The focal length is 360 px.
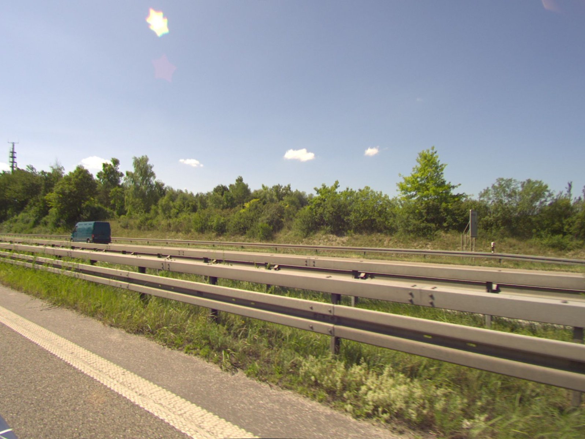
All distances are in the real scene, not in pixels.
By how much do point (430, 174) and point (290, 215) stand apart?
574 inches

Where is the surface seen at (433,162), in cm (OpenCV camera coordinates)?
(1214, -483, 3268)

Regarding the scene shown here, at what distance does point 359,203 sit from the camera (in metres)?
35.4

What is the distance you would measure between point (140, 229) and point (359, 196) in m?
38.2

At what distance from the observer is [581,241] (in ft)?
80.7

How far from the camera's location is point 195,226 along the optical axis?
4820cm

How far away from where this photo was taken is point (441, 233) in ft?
98.7

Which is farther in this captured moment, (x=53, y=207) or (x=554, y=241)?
(x=53, y=207)

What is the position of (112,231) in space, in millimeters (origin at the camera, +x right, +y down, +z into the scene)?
(-17380, 1162, 33967)

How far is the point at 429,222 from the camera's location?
31.3 metres

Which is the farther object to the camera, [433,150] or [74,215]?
[74,215]

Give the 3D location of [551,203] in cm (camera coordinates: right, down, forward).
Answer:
(1743, -102, 2611)

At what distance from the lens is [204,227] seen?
157 feet

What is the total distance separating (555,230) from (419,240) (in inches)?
344

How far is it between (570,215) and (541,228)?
71.8 inches

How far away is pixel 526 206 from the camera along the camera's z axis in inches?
1049

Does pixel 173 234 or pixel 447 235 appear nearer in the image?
pixel 447 235

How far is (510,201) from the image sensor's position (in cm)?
2960

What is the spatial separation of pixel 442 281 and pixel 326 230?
103 feet

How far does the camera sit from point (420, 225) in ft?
102

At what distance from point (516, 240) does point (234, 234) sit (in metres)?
28.3

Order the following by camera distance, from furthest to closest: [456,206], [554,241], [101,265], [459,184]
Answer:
[459,184] → [456,206] → [554,241] → [101,265]

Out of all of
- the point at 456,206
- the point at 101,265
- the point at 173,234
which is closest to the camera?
the point at 101,265
